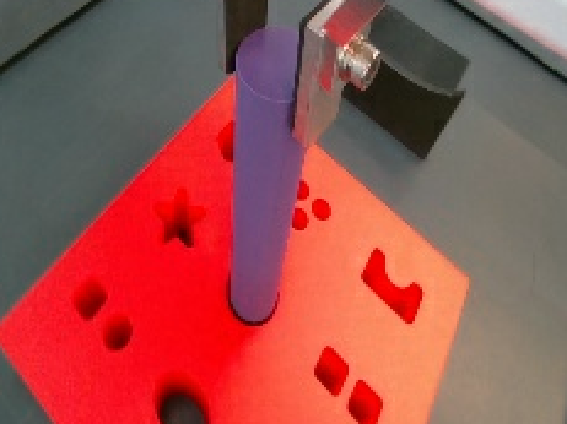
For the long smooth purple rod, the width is 2.9cm.
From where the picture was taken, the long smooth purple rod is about 15.6cm away.
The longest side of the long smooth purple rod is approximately 14.8cm.
